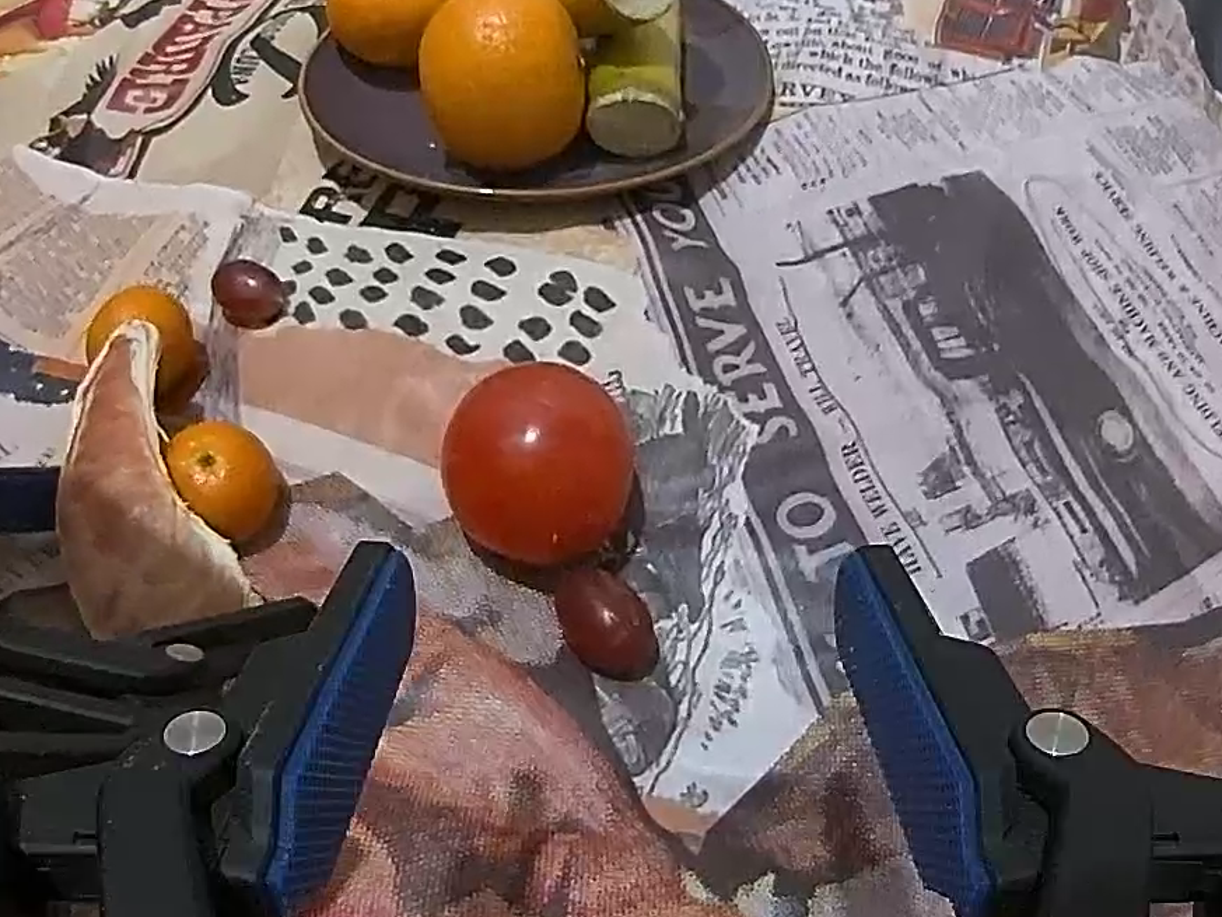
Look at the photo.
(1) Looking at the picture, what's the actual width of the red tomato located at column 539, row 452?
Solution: Around 4.7cm across.
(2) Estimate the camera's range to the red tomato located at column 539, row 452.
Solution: 19.9cm from the camera.
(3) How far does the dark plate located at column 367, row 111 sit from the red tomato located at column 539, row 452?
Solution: It comes to 19.8cm.
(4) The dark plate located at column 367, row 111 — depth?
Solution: About 33.2cm.
